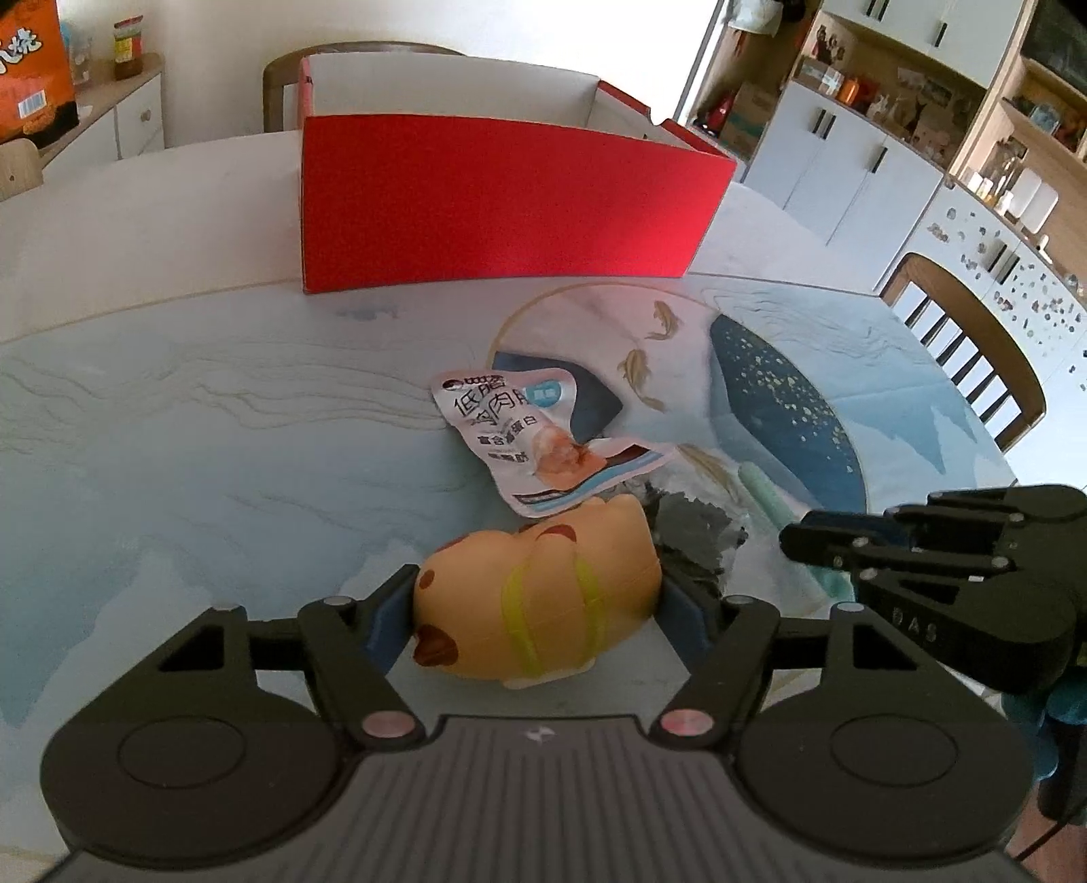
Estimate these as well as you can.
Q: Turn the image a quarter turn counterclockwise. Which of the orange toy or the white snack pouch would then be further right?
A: the orange toy
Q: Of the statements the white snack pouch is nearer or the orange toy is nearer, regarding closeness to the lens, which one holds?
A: the orange toy is nearer
